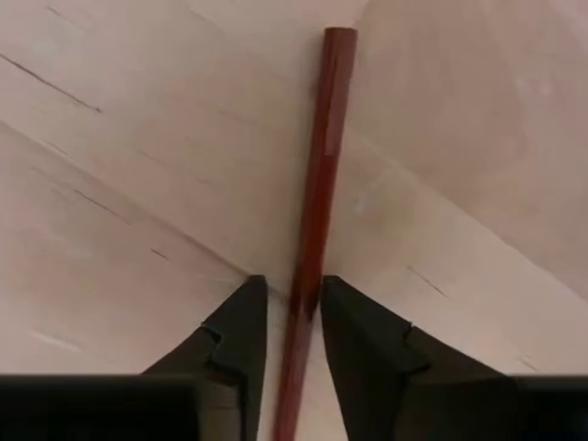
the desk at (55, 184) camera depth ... 0.08 m.
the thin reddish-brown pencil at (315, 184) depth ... 0.08 m.
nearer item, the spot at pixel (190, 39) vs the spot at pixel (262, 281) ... The spot at pixel (190, 39).
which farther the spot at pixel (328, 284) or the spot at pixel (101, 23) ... The spot at pixel (328, 284).
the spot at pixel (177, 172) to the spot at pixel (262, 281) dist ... 0.03 m.
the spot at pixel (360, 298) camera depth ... 0.09 m.
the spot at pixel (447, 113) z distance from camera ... 0.08 m.
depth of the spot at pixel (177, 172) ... 0.08 m.
